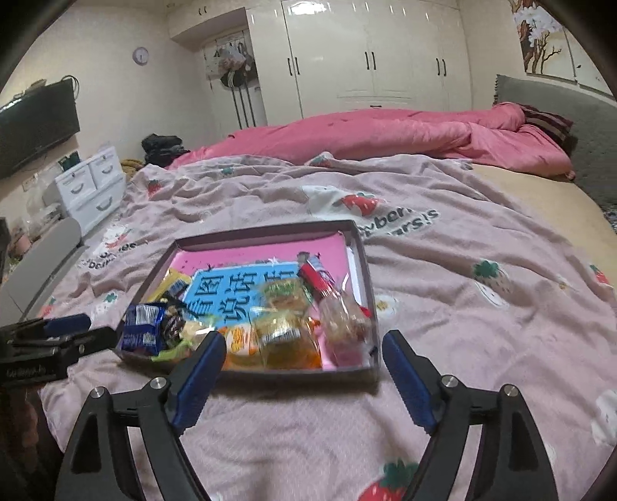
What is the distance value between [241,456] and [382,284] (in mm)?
232

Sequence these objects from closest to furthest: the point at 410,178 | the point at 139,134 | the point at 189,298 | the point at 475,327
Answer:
the point at 475,327 < the point at 189,298 < the point at 410,178 < the point at 139,134

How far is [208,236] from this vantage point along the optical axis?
1.198 feet

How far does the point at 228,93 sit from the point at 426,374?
3597 millimetres

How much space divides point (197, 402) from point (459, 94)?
3111 mm

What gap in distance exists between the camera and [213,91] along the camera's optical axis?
242.2cm

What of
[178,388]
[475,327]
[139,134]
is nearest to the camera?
[178,388]

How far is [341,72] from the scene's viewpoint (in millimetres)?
1789

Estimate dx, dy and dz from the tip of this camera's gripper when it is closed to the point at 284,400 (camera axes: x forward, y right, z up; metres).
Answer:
(0.053, -0.019, -0.076)

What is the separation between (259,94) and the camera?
2.47 meters

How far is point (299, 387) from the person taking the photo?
0.616 feet

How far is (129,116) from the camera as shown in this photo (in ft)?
4.42

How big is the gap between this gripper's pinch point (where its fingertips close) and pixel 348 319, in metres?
0.06

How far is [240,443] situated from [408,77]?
2.90m

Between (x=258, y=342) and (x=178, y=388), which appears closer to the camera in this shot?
(x=178, y=388)

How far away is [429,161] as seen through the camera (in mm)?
479

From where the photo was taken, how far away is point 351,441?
5.66 inches

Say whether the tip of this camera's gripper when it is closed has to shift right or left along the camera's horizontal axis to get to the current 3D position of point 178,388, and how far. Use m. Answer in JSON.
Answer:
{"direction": "left", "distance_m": 0.046}

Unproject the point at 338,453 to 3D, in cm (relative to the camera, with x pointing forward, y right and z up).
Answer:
(13.8, 2.5, -13.9)

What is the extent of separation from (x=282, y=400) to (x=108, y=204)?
162.4cm

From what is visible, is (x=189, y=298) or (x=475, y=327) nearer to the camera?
(x=475, y=327)

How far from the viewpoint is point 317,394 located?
0.593 feet

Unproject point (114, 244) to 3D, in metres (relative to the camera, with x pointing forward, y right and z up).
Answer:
(0.437, -0.467, 0.061)

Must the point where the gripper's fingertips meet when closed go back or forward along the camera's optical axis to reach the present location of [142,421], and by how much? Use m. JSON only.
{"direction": "back", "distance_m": 0.081}

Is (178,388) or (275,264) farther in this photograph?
(275,264)

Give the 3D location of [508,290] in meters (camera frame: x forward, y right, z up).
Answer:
(0.205, 0.243, -0.025)

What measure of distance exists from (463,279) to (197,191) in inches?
24.08
